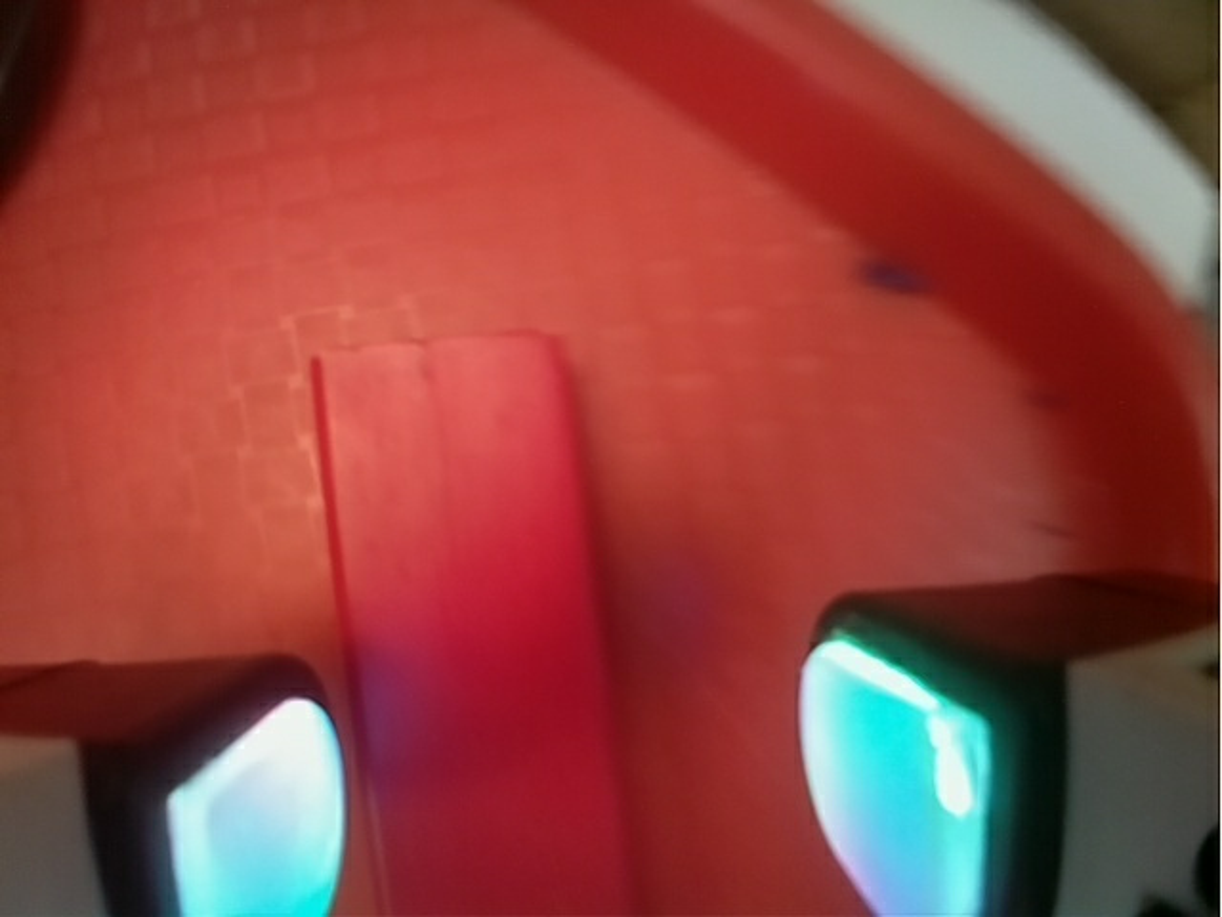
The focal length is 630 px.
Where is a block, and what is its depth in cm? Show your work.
Position in the image: (468, 633)
Opposite edges: (347, 648), (599, 617)
Apparent size = √((599 - 347)² + (648 - 617)²) = 254 px
Real size ≈ 3.1 cm
Distance from the camera = focal length · real size / apparent size = 630 · 3.1 / 254 = 7.7 cm
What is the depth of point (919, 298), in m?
0.092
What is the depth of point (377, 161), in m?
0.090
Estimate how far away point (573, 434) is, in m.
0.080
